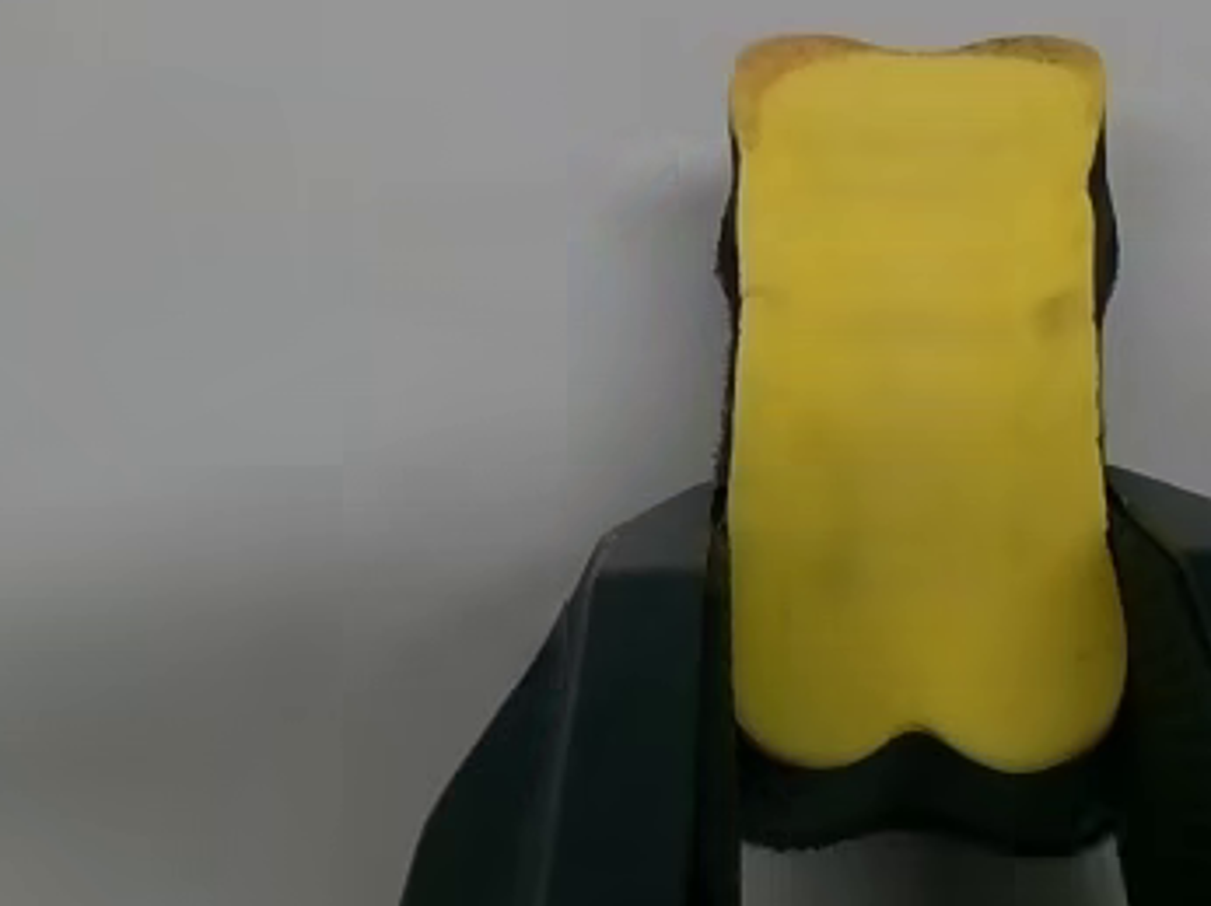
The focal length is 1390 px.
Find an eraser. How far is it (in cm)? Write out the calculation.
Position in the image: (922, 432)
Opposite edges: (733, 407), (1100, 407)
Apparent size = 1100 - 733 = 367 px
True size: about 2.5 cm
Depth = focal length * true size / apparent size = 1390 * 2.5 / 367 = 9.5 cm
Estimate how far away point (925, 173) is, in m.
0.10
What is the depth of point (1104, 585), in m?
0.09
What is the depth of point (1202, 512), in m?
0.09
